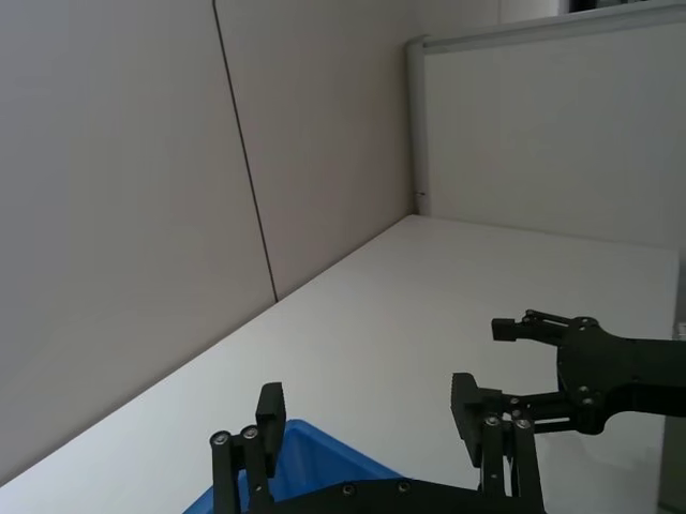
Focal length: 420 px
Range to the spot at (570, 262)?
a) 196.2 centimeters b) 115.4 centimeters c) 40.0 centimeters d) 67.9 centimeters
d

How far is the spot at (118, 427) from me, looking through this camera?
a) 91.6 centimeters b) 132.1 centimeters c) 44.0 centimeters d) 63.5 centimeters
c

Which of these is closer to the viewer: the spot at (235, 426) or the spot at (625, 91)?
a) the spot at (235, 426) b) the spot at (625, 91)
a

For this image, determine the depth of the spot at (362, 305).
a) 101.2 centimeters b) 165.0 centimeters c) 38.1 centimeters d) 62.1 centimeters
d

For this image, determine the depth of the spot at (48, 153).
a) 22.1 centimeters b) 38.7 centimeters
b

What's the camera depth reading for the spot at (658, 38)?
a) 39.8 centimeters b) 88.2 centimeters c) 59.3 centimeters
c

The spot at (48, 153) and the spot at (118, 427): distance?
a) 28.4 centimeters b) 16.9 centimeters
a

